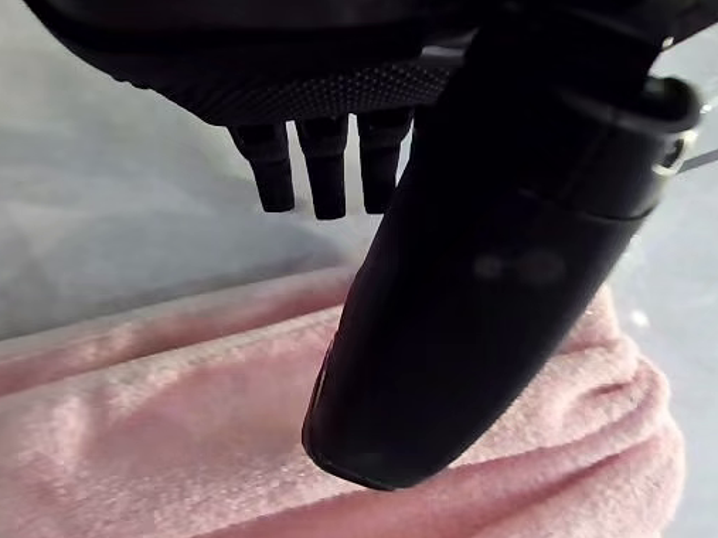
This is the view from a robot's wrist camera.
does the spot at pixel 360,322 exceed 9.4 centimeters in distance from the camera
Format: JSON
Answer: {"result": false}
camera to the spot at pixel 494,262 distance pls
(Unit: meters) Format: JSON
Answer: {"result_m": 0.05}
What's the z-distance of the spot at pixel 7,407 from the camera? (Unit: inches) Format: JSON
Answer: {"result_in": 6}
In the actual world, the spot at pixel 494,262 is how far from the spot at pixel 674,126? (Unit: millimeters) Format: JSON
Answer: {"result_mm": 22}
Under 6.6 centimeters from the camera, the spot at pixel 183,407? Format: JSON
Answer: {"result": false}
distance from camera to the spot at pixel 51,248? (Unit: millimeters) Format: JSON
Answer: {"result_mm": 207}
